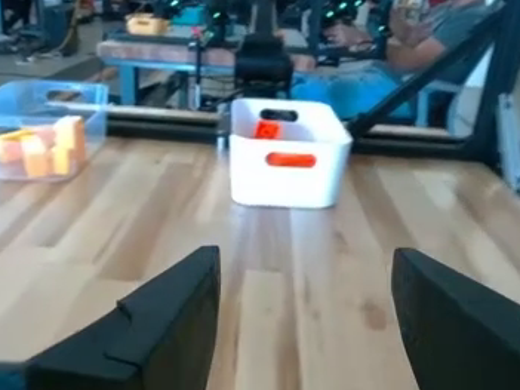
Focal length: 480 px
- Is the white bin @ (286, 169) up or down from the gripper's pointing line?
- Go down.
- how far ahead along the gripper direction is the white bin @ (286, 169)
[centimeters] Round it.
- Something like 42 cm.
